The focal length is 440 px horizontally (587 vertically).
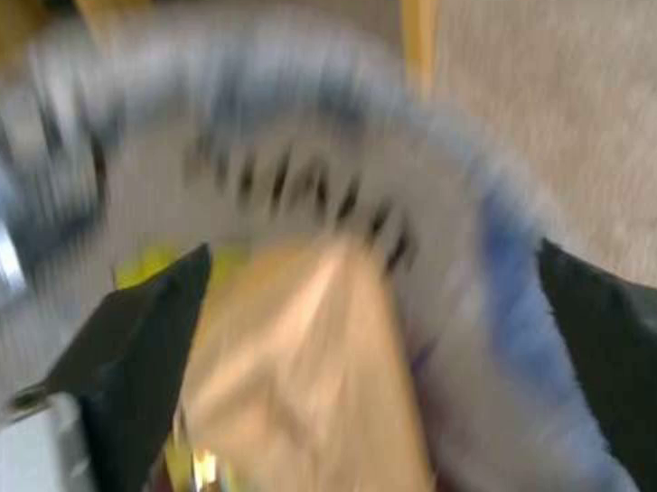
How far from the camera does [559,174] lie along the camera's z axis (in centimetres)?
63.2

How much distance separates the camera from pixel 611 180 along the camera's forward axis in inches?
23.95

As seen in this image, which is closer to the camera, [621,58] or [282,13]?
[621,58]

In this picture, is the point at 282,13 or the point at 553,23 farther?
the point at 282,13

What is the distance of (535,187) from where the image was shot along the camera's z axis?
628mm

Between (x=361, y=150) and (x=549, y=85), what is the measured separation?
65.8 centimetres

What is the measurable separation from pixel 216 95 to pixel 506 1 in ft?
2.780

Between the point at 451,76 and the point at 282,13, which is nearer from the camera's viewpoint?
the point at 451,76

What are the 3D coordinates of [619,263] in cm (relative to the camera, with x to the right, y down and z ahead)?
(36.4, 1.6, 54.1)

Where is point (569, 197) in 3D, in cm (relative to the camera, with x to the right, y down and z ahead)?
(33.7, -5.1, 60.9)

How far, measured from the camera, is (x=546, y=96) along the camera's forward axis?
71.5cm

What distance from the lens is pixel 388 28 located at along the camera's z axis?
2.914ft

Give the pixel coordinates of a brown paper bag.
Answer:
(314, 394)

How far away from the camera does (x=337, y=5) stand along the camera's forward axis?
3.165 feet

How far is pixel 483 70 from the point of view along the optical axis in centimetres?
77.6

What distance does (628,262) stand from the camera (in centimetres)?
54.3

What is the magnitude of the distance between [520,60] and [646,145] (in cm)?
23.1
